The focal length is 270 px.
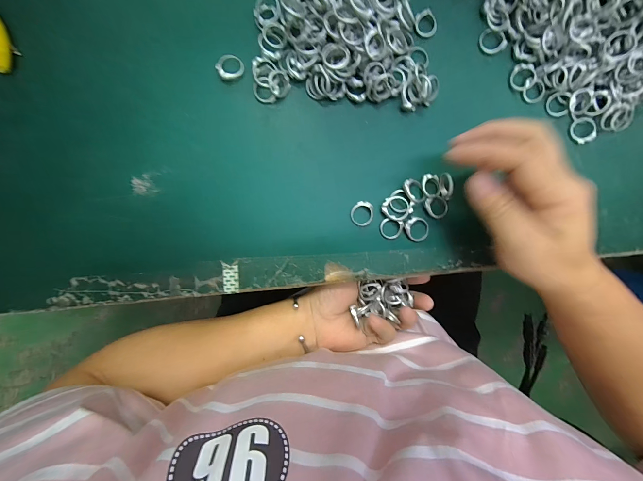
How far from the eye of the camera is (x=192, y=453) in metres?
0.134

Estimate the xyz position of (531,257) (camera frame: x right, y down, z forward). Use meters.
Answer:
(0.139, 0.011, 0.180)

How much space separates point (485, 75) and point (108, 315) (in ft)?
3.907

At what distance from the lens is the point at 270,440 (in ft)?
0.456

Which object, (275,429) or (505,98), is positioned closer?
(275,429)

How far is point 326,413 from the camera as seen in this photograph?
164mm

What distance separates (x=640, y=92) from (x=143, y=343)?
0.474 m

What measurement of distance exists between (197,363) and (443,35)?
1.173 feet

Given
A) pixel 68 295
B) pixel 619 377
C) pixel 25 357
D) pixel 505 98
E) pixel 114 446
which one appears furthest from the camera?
pixel 25 357

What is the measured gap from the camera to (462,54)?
0.799ft

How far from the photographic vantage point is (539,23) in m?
0.233

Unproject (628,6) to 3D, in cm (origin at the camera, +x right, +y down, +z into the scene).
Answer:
(24.4, -18.7, 21.6)

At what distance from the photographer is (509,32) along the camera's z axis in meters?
0.239

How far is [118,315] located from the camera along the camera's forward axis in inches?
36.72

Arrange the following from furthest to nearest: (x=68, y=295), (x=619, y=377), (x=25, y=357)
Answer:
(x=25, y=357) > (x=68, y=295) > (x=619, y=377)

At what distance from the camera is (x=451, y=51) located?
0.795 ft

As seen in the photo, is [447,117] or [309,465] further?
[447,117]

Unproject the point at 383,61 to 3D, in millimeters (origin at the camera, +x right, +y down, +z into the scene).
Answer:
(51, -149, 226)

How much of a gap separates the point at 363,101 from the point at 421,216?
0.370ft

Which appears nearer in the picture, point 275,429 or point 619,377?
point 275,429

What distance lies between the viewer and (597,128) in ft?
0.810

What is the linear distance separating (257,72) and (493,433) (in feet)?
1.033

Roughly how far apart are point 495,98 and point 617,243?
0.590 ft
